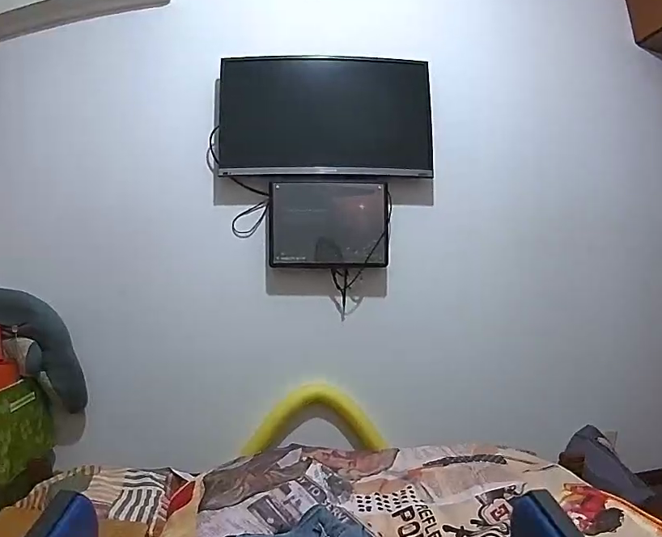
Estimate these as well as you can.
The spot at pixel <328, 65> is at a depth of 1.65 m.
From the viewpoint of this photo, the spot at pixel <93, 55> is 1.65 m away.
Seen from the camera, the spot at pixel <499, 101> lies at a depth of 1.77 m.
